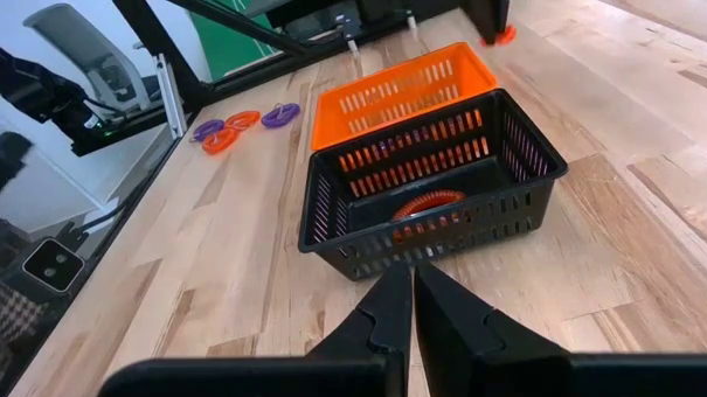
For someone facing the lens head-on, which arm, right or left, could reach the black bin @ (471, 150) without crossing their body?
left
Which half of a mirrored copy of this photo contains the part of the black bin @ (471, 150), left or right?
left
